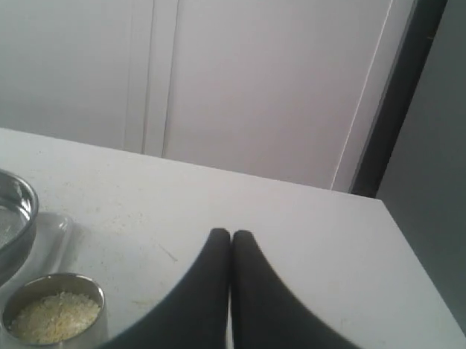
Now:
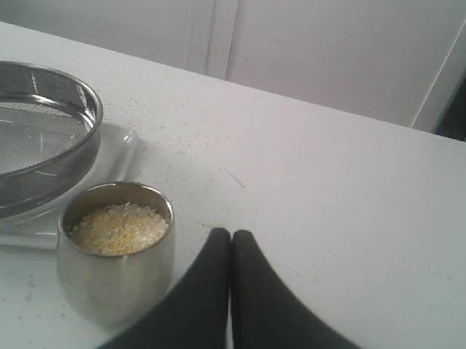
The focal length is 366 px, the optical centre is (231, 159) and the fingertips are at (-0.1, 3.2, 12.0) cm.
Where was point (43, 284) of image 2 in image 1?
out of view
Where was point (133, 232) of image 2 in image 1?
[68, 320]
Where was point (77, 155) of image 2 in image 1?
[14, 249]
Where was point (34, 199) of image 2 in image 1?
out of view
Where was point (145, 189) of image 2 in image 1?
[78, 278]
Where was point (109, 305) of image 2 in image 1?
out of view
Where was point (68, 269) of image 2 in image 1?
out of view
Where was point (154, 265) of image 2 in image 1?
[87, 348]
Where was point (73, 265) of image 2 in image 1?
out of view
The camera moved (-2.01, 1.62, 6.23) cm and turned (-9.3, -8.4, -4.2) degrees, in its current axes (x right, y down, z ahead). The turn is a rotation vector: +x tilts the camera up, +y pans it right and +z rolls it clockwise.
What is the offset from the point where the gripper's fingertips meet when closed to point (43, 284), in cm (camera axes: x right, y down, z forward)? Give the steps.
Same point in image 1: out of view, so can't triangulate
Depth by eye ≈ 27.0 cm
Right of the camera ≈ -13.7 cm
Down from the camera ≈ 9.1 cm
From the fingertips = (right, down, depth) - fingertips = (-13.7, 9.1, 27.0) - (-0.1, 3.2, 12.0) = (-13.6, 5.9, 15.0) cm
Between the fingers? no
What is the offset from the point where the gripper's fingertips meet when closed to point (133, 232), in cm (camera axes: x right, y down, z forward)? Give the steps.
Same point in image 1: (68, 320)
Lens distortion: small
With the camera's turn undone = (68, 320) rotated by (9.3, 8.4, 4.2) degrees = (127, 238)
Shift in x = 127 - 133 = -6 px, too small to triangulate
Depth by eye ≈ 23.9 cm
Right of the camera = (x - centre x) × depth / focal length = (133 - 231) × 23.9 / 366 = -6.4 cm
Down from the camera = (y - centre y) × depth / focal length = (232 - 159) × 23.9 / 366 = 4.8 cm
From the fingertips = (right, down, depth) - fingertips = (-6.4, 4.8, 23.9) - (-0.1, 3.2, 12.0) = (-6.3, 1.6, 11.9) cm
Between the fingers? no
